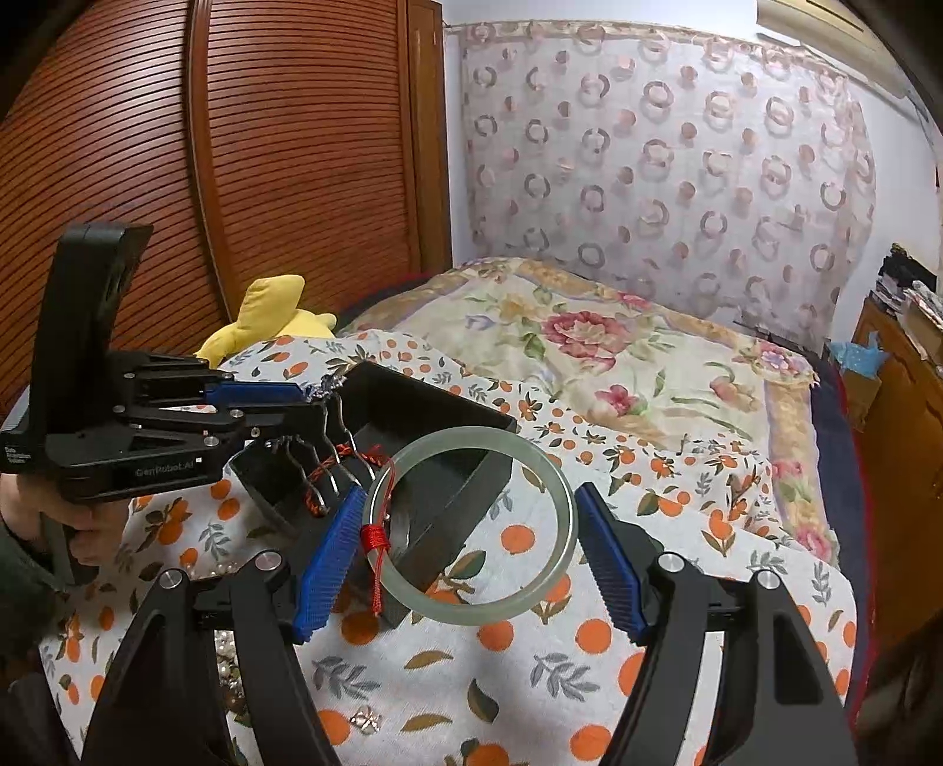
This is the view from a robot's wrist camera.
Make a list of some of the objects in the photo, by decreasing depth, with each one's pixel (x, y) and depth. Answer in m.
1. floral bedspread: [626, 363], 0.859 m
2. yellow plush toy: [268, 309], 0.543 m
3. black box: [445, 497], 0.235 m
4. red braided cord: [373, 537], 0.102 m

